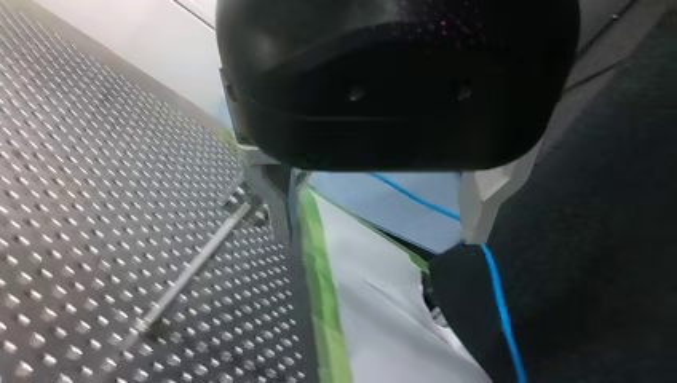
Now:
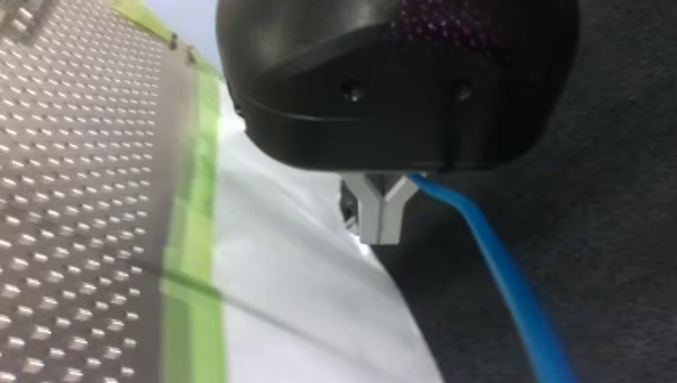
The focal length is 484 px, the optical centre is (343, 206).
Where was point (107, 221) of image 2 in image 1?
[274, 349]
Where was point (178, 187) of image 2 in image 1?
[311, 305]
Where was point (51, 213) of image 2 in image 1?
[238, 349]
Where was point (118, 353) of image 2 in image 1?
out of view
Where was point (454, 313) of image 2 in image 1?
out of view
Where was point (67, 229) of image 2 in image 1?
[252, 362]
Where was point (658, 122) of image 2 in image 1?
out of view
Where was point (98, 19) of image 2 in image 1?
[217, 153]
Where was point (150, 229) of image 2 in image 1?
[304, 352]
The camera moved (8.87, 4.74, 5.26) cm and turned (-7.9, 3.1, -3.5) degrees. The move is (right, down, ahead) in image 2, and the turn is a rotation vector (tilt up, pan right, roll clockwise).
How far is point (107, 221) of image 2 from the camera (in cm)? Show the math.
Match in image 1: (274, 349)
Lens distortion: small
With the camera's turn undone = (274, 349) rotated by (7.9, -3.1, 3.5) degrees = (243, 275)
Disparity in x = 243 - 107 = 136 px
Pixels from centre = 243 - 343 = -100 px
Depth = (focal length * move right - pixels from centre * move ahead) / disparity = (484 * 8.87 - (-100) * 5.26) / 136 = (4293.08 - (-526)) / 136 = 4819.08 / 136 = 35.4 cm
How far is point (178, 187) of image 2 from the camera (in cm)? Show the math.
Match in image 1: (311, 305)
Lens distortion: small
With the camera's turn undone = (311, 305) rotated by (7.9, -3.1, 3.5) degrees = (281, 234)
Disparity in x = 281 - 178 = 103 px
Pixels from centre = 281 - 343 = -62 px
Depth = (focal length * move right - pixels from centre * move ahead) / disparity = (484 * 8.87 - (-62) * 5.26) / 103 = (4293.08 - (-326.12)) / 103 = 4619.2 / 103 = 44.8 cm
